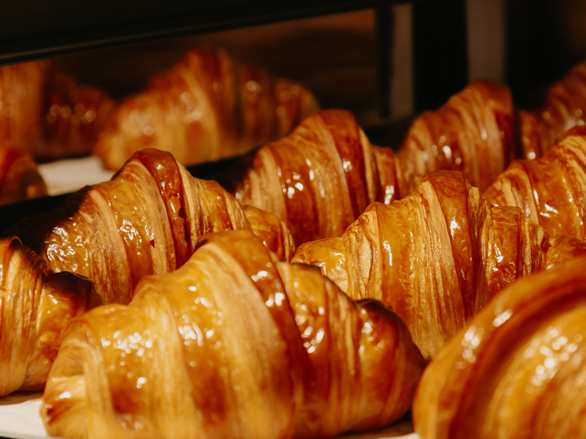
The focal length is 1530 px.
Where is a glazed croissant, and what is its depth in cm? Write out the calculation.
Position in the image: (230, 358)
Edges: (53, 372), (411, 345)
Span in the image = sqrt((411 - 53)^2 + (372 - 345)^2) = 359 px
True span: about 14.0 cm
Distance = focal length * true span / span in the image = 1530 * 14.0 / 359 = 59.7 cm
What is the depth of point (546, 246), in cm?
67.7
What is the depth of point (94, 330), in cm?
60.3
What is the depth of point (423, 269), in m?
0.654
